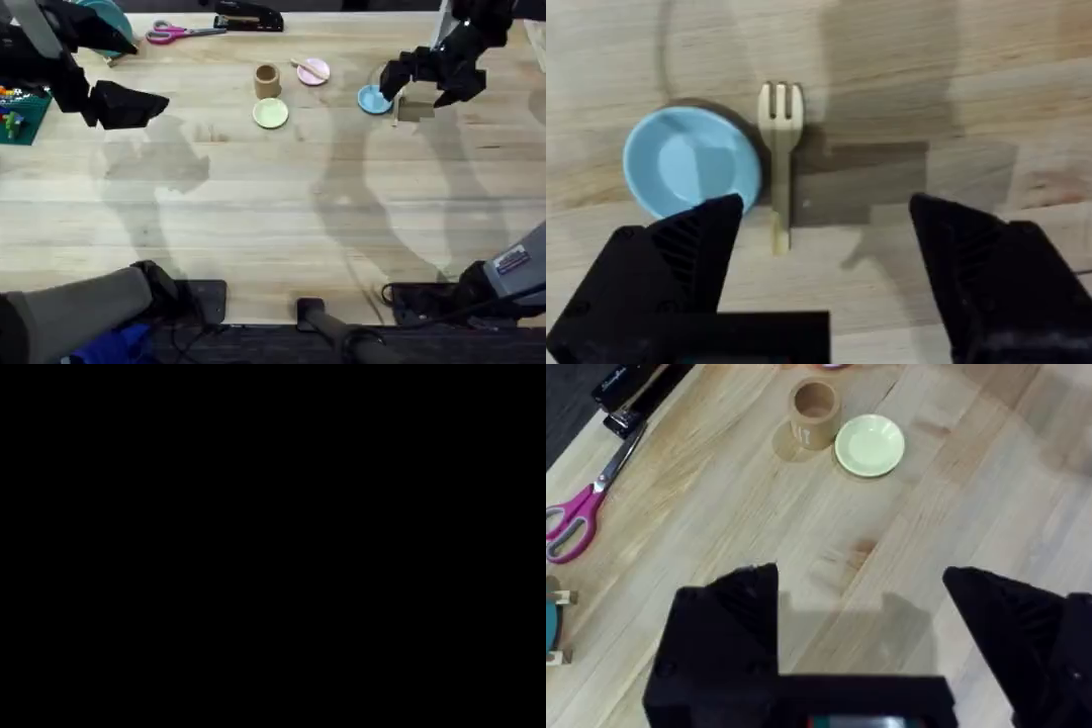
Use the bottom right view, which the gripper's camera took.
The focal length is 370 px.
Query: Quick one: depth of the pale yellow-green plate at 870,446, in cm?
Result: ~43.5cm
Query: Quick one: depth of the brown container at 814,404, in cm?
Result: ~43.1cm
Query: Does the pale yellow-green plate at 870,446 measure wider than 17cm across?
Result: No
